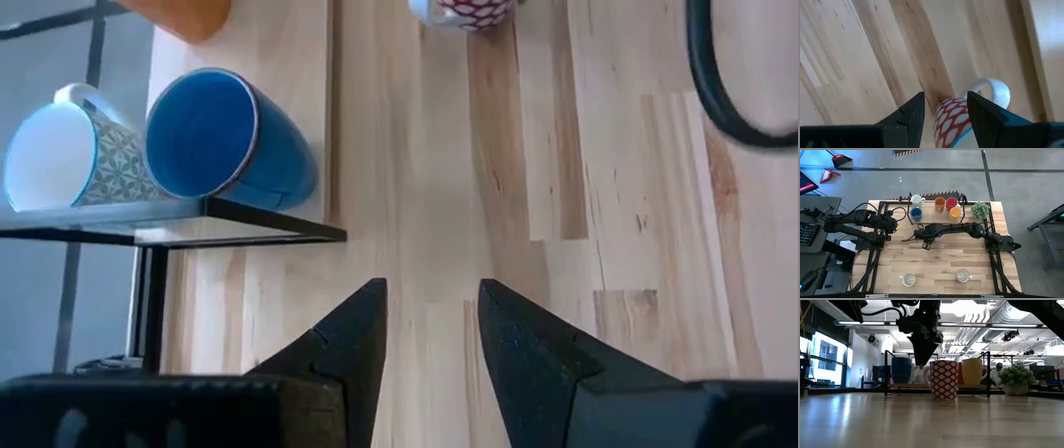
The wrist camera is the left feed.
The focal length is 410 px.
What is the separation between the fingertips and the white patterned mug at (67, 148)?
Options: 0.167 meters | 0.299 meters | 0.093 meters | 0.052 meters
0.299 meters
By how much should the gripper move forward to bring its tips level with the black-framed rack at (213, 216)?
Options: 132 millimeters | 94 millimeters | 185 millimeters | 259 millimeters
94 millimeters
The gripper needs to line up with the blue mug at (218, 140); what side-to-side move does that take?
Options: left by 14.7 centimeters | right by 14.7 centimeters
left by 14.7 centimeters
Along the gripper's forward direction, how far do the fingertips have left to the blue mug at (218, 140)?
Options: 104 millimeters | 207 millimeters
207 millimeters
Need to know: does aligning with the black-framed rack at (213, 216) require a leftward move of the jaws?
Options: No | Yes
Yes
